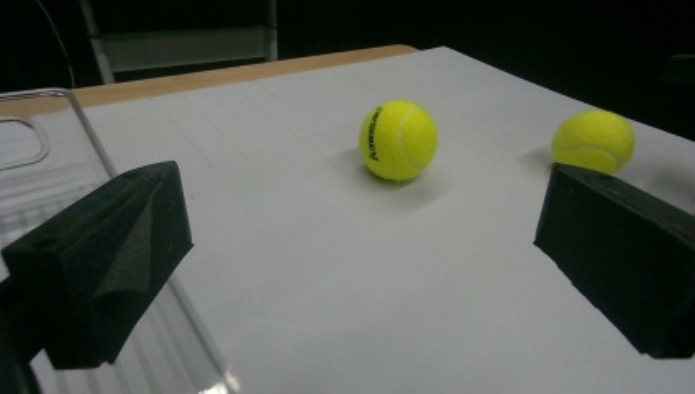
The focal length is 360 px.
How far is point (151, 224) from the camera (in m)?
0.07
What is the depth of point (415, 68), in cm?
56.3
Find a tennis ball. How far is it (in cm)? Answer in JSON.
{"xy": [399, 137], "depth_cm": 27.5}
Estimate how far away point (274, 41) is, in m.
1.72
